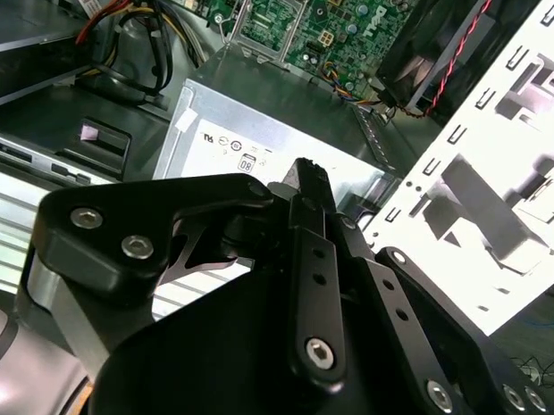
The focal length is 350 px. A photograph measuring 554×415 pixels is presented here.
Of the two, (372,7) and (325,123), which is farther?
(372,7)

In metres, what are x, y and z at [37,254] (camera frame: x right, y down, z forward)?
(-0.051, 0.010, 0.075)

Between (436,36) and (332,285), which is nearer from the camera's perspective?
(332,285)

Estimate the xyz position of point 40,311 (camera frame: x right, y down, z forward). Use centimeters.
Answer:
(-5.5, 2.4, 8.1)

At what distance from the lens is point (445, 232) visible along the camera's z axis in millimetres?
382

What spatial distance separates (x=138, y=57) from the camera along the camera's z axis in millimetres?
333

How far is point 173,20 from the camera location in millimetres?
300

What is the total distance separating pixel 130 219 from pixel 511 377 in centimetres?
9.6

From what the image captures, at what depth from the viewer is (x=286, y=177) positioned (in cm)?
16.0

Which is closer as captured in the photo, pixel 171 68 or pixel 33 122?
pixel 33 122

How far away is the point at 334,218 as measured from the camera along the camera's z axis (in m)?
0.128

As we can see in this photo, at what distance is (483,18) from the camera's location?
0.170m

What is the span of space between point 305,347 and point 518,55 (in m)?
0.183

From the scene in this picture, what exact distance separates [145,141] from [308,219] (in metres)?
0.247

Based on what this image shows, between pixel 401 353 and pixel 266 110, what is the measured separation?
17.1cm

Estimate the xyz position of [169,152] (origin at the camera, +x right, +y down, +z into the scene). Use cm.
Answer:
(-6.7, -3.5, 22.1)

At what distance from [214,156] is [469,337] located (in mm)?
171

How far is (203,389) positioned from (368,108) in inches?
12.94

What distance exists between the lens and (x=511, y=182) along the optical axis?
1.276 feet

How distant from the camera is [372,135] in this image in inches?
10.94

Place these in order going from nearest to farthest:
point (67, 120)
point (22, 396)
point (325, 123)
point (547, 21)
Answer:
1. point (547, 21)
2. point (325, 123)
3. point (67, 120)
4. point (22, 396)

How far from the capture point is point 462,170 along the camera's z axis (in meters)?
0.374

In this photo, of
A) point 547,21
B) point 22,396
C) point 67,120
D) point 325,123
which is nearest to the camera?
point 547,21
